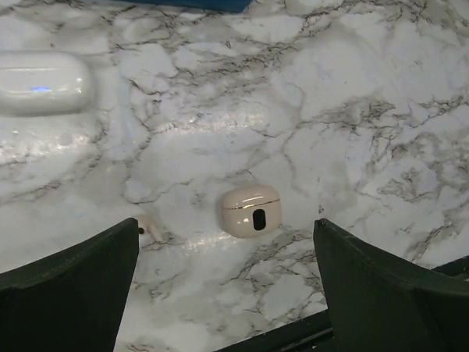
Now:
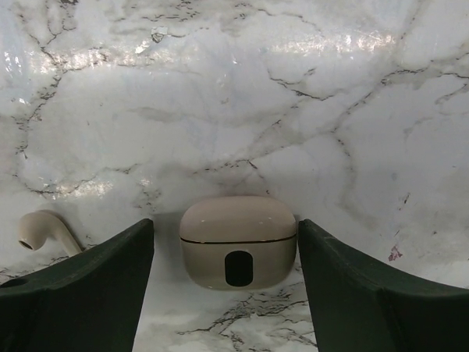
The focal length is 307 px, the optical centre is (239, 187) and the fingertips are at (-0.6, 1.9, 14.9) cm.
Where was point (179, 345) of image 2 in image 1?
[222, 293]
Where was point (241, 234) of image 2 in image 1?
[257, 201]
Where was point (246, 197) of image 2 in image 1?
[250, 187]
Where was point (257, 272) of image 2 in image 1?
[268, 220]
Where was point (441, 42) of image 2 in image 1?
[314, 110]
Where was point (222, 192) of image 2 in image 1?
[236, 188]
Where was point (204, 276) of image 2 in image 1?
[241, 228]
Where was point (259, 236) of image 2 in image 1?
[265, 200]
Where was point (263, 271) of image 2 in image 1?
[270, 219]
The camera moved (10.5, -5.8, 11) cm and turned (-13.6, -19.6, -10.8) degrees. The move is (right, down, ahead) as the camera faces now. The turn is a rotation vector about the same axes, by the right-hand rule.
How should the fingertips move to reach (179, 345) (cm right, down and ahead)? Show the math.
Match in image 1: (222, 293)
Lens distortion: small
Corrected for the turn = (222, 293) rotated by (13.6, 19.6, 10.8) degrees = (315, 223)
Parallax in x = 315 − 179 = 136 px
Pixels from centre = 315 − 239 = 76 px
Depth = (focal length × move right − pixels from centre × move ahead) / parallax = (307 × 10.5 − 76 × 11) / 136 = (3223.5 − 836) / 136 = 2387.5 / 136 = 17.6 cm
Right of the camera = (x − centre x) × depth / focal length = (179 − 239) × 17.6 / 307 = -3.4 cm
Down from the camera = (y − centre y) × depth / focal length = (345 − 187) × 17.6 / 307 = 9.1 cm
Offset = (right, down, depth) − fingertips = (-3.4, 9.1, 17.6) − (-0.6, 1.9, 14.9) = (-2.8, 7.2, 2.7) cm
If I closed now, would that point be between the fingertips? no
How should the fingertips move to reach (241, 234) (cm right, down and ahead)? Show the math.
Match in image 1: (257, 201)
Lens distortion: small
Corrected for the turn = (257, 201) rotated by (13.6, 19.6, 10.8) degrees = (374, 139)
Parallax in x = 374 − 241 = 133 px
Pixels from centre = 374 − 239 = 135 px
Depth = (focal length × move right − pixels from centre × move ahead) / parallax = (307 × 10.5 − 135 × 11) / 133 = (3223.5 − 1485) / 133 = 1738.5 / 133 = 13.1 cm
Right of the camera = (x − centre x) × depth / focal length = (241 − 239) × 13.1 / 307 = 0.1 cm
Down from the camera = (y − centre y) × depth / focal length = (234 − 187) × 13.1 / 307 = 2.0 cm
Offset = (right, down, depth) − fingertips = (0.1, 2.0, 13.1) − (-0.6, 1.9, 14.9) = (0.7, 0.1, -1.8) cm
If I closed now, would that point be between the fingertips? maybe
